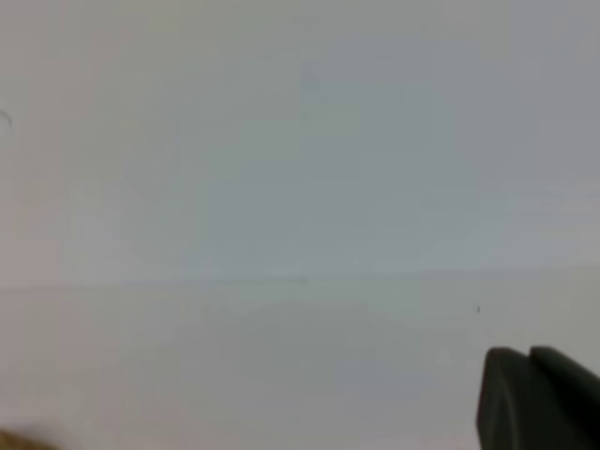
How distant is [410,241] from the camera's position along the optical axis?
630 millimetres

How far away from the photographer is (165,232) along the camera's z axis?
1.992 ft

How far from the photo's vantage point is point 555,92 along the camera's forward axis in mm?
545

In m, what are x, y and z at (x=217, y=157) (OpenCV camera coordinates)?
(-0.072, -0.085, 0.569)

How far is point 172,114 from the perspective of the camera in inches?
21.41

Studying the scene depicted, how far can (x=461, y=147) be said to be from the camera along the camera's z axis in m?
0.571

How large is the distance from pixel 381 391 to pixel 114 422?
23.9 centimetres

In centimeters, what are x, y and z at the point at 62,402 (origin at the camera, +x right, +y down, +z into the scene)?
(-20.1, 14.2, 50.7)

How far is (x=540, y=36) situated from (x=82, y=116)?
42.5cm

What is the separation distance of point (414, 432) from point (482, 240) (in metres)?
0.237

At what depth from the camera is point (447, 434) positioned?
500mm

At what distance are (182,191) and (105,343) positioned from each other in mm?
169

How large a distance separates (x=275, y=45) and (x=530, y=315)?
1.267 feet

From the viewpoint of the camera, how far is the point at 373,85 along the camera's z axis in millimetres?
539

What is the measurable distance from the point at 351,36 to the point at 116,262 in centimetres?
33.6

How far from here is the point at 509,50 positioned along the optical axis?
522 mm

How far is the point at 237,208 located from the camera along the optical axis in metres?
0.600

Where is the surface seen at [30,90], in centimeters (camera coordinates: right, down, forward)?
(-23.5, -13.7, 52.2)
